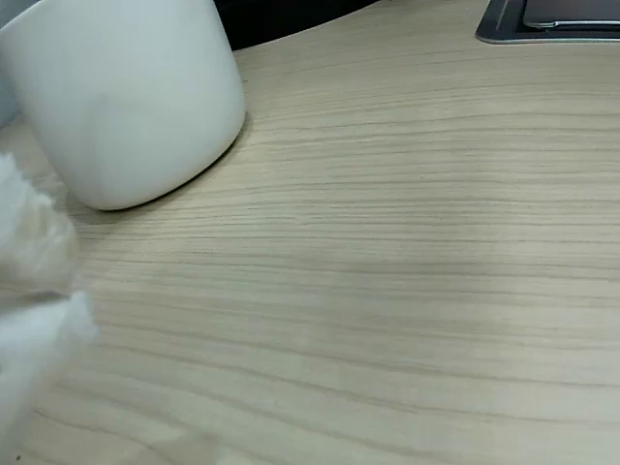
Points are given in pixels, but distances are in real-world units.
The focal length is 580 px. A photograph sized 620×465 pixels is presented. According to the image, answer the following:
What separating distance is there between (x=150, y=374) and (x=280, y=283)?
0.125 feet

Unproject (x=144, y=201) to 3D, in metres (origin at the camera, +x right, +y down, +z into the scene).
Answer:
(-0.067, -0.016, 0.191)

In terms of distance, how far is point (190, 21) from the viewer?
0.170 meters

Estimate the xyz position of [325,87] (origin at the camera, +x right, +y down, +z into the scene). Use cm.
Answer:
(-0.4, -6.4, 22.6)

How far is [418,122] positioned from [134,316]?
10.4cm

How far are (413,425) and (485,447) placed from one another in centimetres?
1.4

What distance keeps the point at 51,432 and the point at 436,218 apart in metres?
0.109

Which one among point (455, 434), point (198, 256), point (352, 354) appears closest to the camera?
point (455, 434)

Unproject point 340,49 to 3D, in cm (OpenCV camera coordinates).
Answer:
(0.2, -9.4, 26.2)

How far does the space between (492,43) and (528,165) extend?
98 mm

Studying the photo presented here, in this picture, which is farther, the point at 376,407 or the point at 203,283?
the point at 203,283

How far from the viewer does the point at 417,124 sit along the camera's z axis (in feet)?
0.580

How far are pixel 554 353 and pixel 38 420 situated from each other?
4.81 inches

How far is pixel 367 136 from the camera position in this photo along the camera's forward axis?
7.12 inches

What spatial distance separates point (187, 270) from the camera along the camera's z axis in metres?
0.153

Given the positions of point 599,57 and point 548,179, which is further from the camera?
point 599,57

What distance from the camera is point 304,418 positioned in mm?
102

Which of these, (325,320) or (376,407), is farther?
(325,320)

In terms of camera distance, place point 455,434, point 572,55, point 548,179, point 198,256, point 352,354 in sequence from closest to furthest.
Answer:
point 455,434
point 352,354
point 548,179
point 198,256
point 572,55

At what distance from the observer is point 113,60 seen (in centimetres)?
15.5

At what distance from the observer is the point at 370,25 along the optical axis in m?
0.281

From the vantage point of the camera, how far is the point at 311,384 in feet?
0.356

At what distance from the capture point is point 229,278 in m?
0.144
